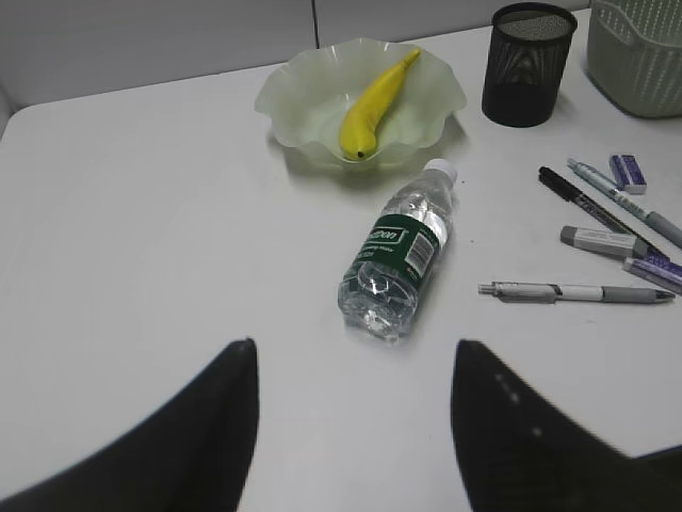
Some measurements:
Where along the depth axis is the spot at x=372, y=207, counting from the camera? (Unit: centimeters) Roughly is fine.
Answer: I'd estimate 50 centimeters.
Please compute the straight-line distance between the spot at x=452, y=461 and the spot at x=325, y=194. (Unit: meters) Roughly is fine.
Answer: 0.27 meters
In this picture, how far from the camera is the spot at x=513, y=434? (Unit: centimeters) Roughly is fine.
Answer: Approximately 8 centimeters.
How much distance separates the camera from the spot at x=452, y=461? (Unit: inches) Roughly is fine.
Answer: About 13 inches from the camera.
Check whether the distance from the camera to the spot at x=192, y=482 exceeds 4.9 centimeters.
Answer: Yep
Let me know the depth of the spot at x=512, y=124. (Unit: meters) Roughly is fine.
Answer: It's about 0.57 meters away.
